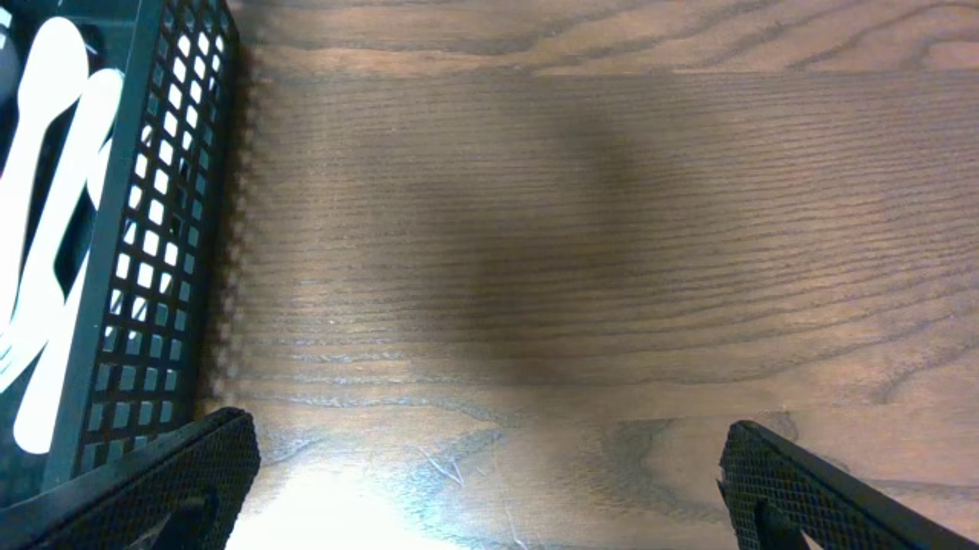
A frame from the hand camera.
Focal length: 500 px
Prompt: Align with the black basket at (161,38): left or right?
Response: left

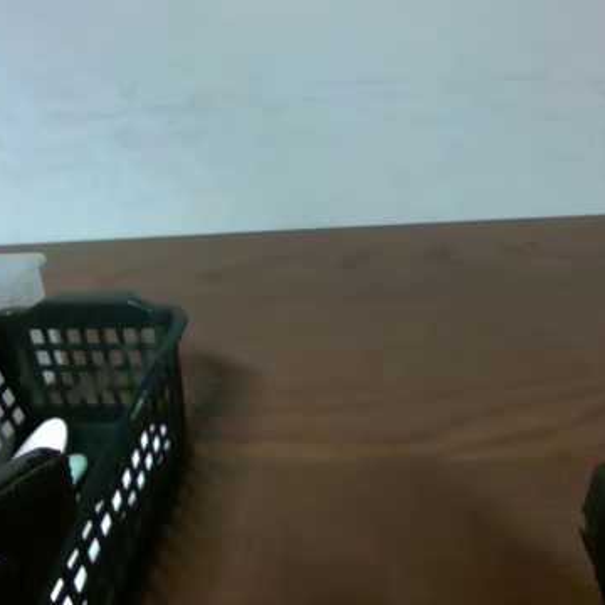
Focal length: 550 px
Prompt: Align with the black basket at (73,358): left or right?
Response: left

